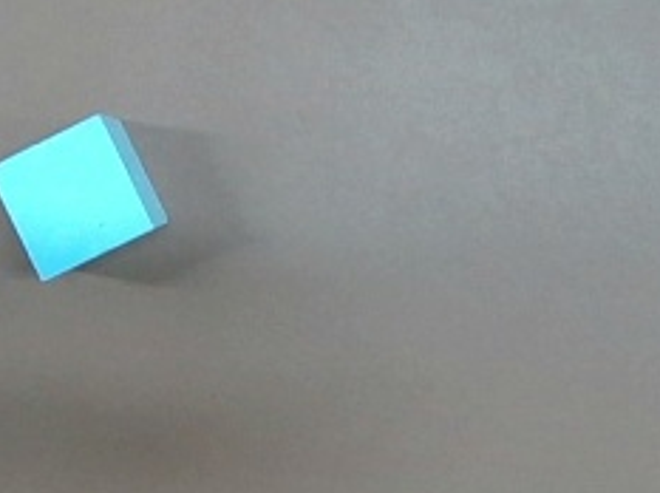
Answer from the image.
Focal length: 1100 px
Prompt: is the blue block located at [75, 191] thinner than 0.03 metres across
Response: No.

